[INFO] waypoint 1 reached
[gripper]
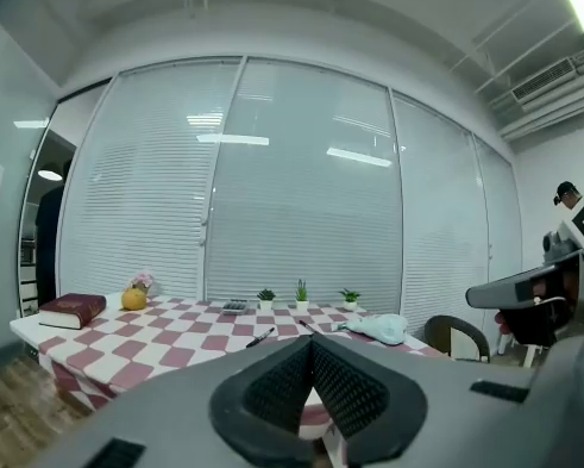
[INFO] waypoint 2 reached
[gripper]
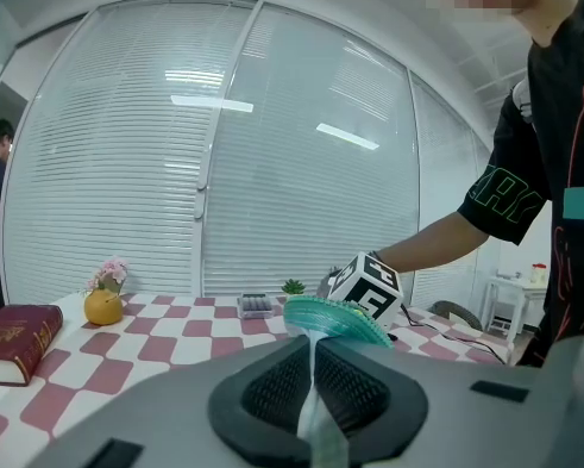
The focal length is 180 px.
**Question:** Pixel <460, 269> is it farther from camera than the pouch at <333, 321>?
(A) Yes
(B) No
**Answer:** A

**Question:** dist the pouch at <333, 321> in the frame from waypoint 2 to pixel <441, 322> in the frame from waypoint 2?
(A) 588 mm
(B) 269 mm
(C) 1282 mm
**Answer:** A

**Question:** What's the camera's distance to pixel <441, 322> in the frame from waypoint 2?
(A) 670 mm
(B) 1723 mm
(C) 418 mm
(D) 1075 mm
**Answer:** C

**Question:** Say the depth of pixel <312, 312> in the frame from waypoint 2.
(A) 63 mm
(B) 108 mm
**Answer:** B

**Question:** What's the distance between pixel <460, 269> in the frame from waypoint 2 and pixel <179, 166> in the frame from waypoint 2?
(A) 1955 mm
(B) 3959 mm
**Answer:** A

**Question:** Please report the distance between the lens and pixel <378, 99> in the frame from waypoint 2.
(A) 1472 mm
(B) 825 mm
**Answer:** B

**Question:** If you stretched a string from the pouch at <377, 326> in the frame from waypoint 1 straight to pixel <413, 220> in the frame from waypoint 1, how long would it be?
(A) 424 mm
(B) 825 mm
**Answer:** B

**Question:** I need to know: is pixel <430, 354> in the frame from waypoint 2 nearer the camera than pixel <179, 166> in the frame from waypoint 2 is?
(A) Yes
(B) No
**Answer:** A

